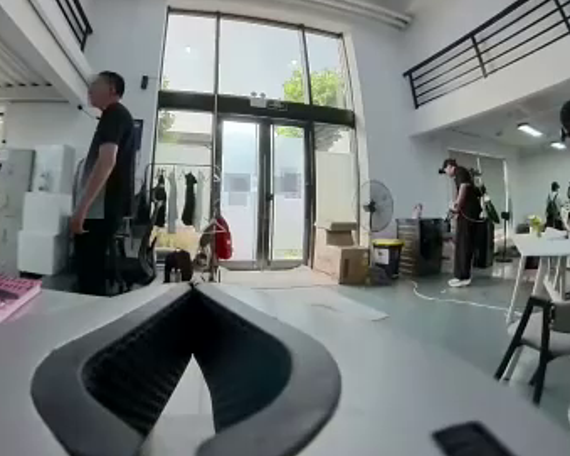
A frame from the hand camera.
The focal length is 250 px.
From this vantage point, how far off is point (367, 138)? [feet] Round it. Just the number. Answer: 12
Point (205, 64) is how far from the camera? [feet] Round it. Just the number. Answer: 9
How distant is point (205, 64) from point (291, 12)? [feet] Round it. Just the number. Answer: 5
